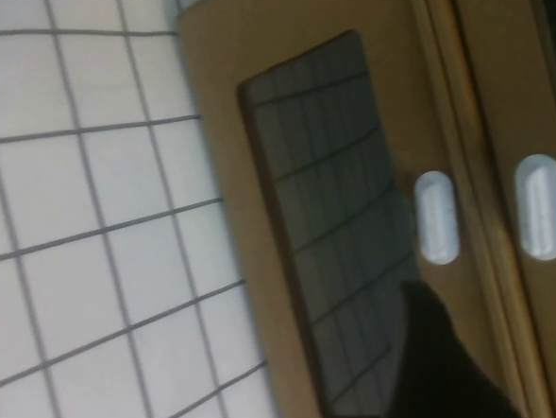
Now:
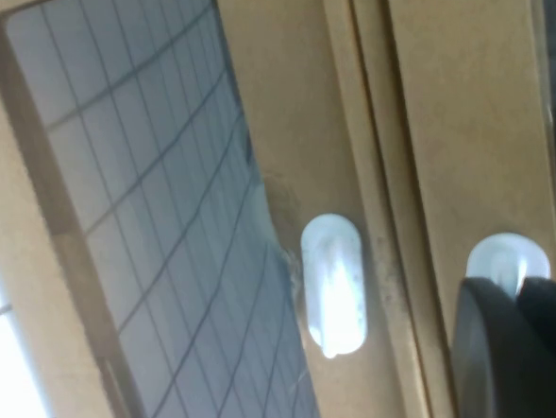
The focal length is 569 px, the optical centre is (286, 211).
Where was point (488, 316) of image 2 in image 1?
on the gripper
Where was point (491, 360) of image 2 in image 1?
on the gripper
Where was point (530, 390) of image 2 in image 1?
on the gripper
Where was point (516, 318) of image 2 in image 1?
on the gripper
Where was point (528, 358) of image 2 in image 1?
on the gripper
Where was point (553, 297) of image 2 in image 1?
on the gripper
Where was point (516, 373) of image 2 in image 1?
on the gripper
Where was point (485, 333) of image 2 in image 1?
on the gripper
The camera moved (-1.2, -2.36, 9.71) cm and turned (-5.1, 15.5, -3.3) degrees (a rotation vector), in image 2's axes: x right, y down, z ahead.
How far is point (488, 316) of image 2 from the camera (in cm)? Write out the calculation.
Same point in image 1: it moves with the camera, so can't triangulate
Depth: about 9.4 cm
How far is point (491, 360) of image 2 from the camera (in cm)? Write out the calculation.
Same point in image 1: it moves with the camera, so can't triangulate
Depth: about 7.8 cm
